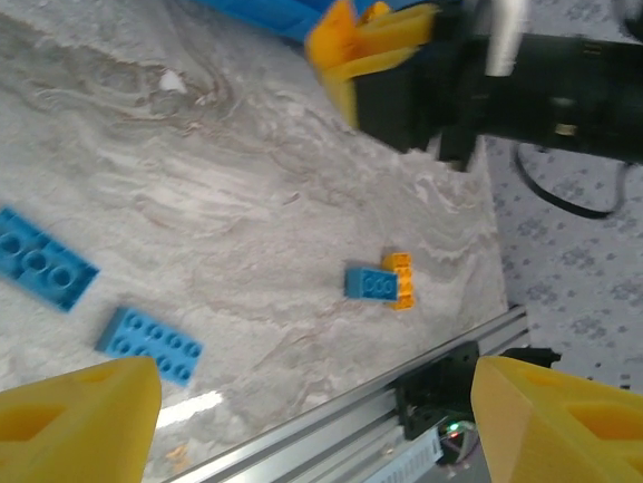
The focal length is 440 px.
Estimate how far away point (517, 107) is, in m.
0.22
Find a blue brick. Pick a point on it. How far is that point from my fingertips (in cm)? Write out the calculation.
Where the fingertips would meet: pixel (315, 380), depth ≈ 9.3 cm
Blue brick: pixel (10, 245), depth ≈ 23.9 cm
Forward = object depth − fingertip depth = 23.9 − 9.3 = 14.6 cm
Right of the fingertips ≈ -16.7 cm
Down from the fingertips ≈ -1.8 cm
Total distance = √(forward² + right² + down²) = √(14.6² + (-16.7)² + (-1.8)²) = 22.3 cm
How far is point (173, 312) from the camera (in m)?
0.32
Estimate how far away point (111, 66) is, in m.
0.31
